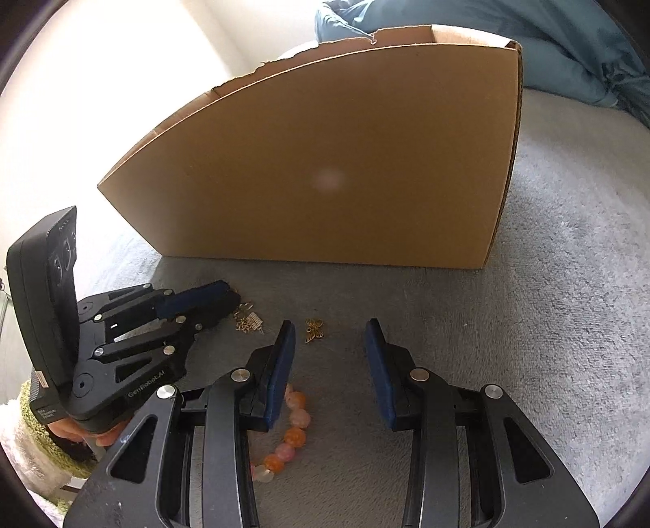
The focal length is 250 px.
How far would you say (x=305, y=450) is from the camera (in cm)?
9.3

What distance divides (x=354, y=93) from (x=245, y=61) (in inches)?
87.53

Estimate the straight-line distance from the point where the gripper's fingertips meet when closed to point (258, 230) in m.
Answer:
0.071

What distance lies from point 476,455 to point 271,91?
0.422 ft

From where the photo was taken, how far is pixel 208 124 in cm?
7.5

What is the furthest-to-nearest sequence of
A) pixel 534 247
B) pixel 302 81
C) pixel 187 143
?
pixel 534 247
pixel 187 143
pixel 302 81

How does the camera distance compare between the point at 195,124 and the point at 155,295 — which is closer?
the point at 195,124

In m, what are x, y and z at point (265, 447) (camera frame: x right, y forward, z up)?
(-0.033, 0.098, -0.090)

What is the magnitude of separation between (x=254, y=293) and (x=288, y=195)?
0.077 meters

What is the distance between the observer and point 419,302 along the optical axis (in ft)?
0.384

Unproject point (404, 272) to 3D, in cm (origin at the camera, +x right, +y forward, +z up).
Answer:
(3.9, 12.9, -0.3)

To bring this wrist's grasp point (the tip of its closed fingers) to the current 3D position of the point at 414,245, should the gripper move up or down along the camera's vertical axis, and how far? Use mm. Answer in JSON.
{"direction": "up", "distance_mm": 47}

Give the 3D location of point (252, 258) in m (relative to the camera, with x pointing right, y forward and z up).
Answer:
(-0.054, 0.166, 0.006)

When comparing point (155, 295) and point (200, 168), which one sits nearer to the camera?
point (200, 168)

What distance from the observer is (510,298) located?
0.100 meters

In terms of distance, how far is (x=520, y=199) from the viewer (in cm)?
12.9

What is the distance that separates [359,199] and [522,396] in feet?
0.367

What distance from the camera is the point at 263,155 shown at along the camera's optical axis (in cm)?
8.6

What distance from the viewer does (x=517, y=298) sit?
0.098 meters

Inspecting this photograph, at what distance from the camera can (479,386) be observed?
8.5 cm

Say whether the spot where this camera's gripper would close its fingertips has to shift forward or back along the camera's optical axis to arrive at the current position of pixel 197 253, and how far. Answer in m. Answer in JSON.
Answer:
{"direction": "forward", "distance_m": 0.058}

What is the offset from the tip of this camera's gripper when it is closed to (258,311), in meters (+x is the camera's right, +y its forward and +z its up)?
(-0.045, 0.017, 0.010)

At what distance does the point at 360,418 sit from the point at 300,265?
97 millimetres

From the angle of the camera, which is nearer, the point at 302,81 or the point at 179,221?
the point at 302,81

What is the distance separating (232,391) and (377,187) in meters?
0.085

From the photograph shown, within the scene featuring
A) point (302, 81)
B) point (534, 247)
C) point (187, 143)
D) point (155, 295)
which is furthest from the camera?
point (155, 295)

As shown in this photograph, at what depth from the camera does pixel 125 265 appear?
261 mm
